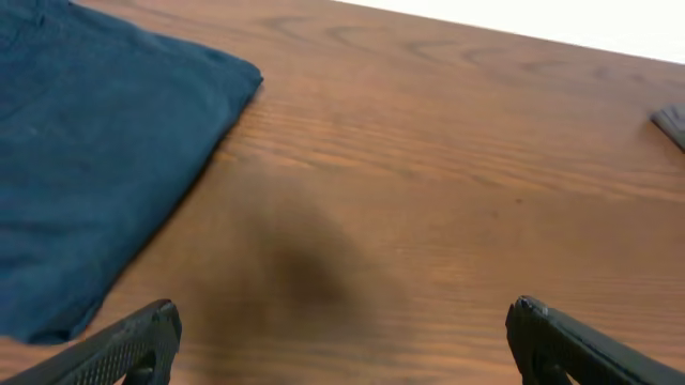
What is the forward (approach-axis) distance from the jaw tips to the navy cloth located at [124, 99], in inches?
about 9.4 in

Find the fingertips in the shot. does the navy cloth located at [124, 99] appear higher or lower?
higher

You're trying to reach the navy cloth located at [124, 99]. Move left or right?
left

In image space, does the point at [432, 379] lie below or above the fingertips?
below

